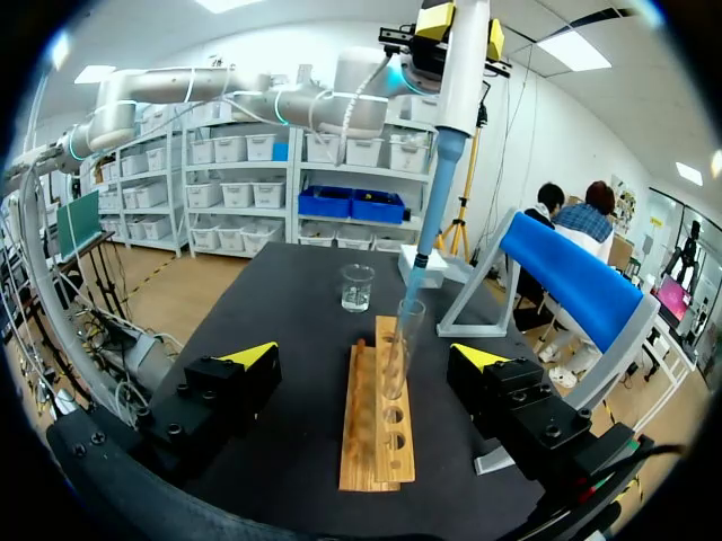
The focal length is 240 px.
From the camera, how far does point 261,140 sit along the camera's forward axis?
1659mm

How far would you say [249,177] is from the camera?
7.070ft

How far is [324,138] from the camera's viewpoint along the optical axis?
1.648m

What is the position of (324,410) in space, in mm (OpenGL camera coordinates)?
(-57, -201, -279)

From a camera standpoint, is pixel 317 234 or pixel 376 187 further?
pixel 376 187

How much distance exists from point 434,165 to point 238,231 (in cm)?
189.2

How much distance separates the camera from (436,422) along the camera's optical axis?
10.67 inches

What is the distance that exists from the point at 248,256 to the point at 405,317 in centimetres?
219.0

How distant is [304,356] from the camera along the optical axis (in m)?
0.365

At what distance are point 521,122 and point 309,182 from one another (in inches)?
98.39

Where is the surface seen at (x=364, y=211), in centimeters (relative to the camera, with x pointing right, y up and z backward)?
(-0.8, 41.0, -181.6)

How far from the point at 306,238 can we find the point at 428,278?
1.598 meters

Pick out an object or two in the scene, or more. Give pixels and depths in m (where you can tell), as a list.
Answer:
- rack (378, 423): 0.196 m
- clear test tube (397, 351)

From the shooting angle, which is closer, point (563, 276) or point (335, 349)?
point (563, 276)

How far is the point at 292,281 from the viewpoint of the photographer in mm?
568

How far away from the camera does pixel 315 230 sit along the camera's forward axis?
7.326ft

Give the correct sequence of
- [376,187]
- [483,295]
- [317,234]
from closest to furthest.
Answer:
[483,295], [317,234], [376,187]

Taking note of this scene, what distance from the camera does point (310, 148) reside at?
66.17 inches
